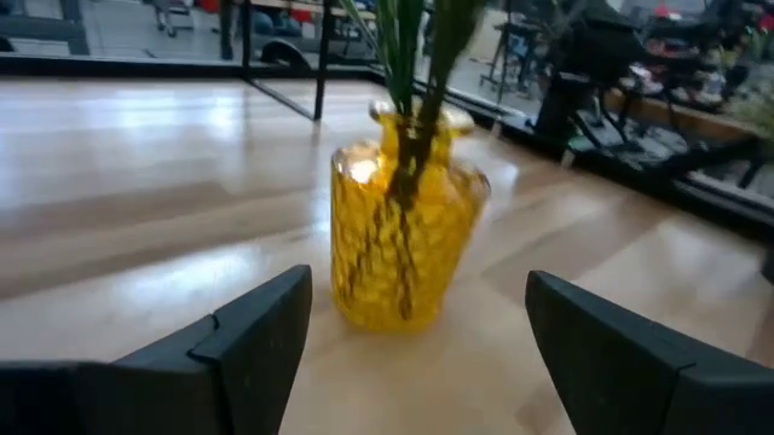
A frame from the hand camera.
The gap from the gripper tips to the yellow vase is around 0.057 metres.
